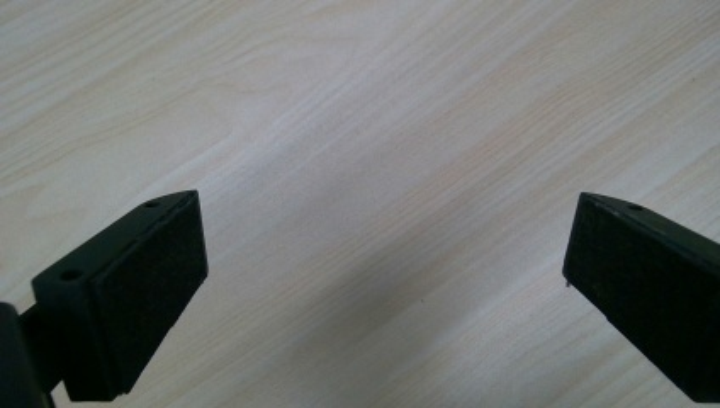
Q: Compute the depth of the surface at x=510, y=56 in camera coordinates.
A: About 16.5 centimeters
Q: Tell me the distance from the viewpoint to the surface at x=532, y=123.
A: About 15.9 centimeters
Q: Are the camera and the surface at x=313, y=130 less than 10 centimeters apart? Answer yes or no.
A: No
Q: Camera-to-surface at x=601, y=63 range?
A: About 16.3 centimeters
